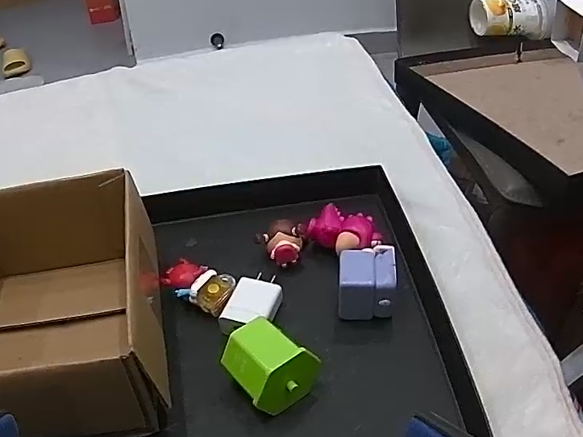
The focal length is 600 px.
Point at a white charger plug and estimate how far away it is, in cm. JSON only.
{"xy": [251, 301], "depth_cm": 48.1}
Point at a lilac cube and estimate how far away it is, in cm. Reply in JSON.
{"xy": [366, 284], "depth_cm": 44.8}
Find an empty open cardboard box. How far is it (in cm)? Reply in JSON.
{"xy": [47, 312], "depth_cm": 51.1}
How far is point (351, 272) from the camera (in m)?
0.458
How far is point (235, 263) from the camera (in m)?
0.543
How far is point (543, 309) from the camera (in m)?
0.758
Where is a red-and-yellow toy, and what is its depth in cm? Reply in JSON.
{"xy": [199, 288], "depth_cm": 49.2}
